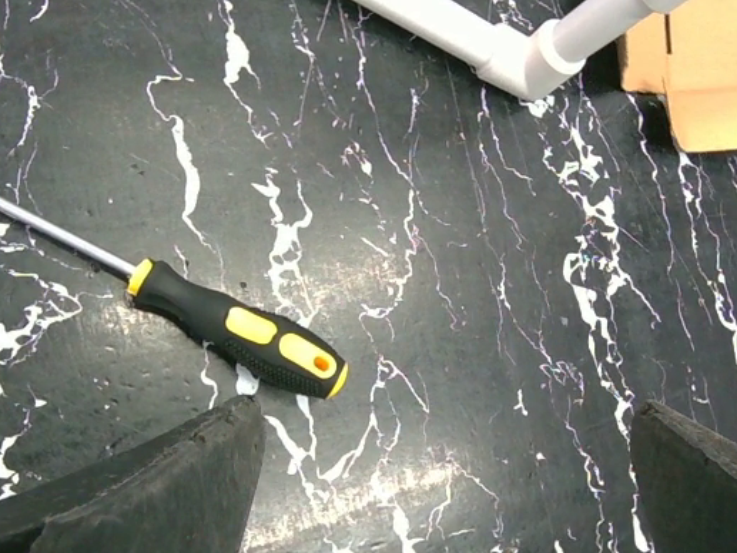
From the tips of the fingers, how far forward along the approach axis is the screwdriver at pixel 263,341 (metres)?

0.093m

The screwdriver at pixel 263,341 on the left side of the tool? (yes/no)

yes

